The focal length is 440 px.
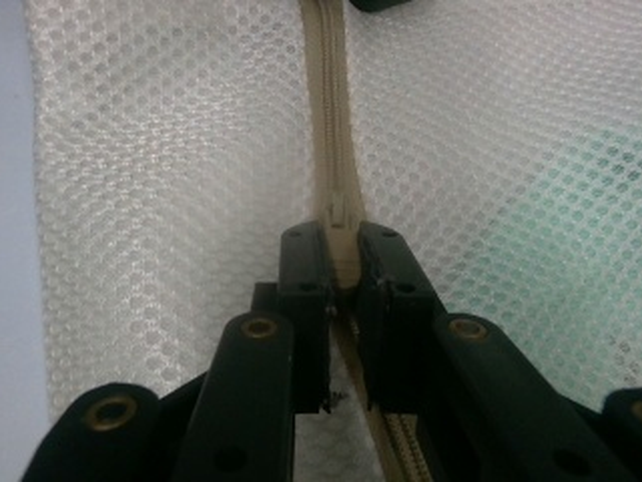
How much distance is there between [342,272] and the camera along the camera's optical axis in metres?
0.092

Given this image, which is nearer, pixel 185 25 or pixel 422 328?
pixel 422 328

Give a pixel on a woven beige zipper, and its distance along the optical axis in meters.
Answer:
(332,121), 0.116 meters

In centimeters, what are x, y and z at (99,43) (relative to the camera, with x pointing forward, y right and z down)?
(11.4, -6.0, -5.4)

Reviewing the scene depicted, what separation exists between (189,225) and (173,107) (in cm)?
3.5

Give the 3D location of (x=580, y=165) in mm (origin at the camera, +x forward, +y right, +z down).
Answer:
(132, 76, -22)

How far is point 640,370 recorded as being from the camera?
0.118 meters

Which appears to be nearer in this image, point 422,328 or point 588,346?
point 422,328

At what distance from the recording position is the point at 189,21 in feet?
0.400

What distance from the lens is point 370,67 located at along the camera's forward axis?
136 millimetres

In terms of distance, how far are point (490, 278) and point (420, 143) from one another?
0.142ft

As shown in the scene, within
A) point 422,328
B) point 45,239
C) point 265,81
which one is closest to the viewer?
point 422,328

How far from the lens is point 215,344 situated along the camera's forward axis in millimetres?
104

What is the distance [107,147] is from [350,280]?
0.250 ft

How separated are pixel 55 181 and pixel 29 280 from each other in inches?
1.04

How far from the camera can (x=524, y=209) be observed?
0.423ft

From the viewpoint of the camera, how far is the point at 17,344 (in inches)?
4.08

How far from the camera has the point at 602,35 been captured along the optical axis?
0.148 m
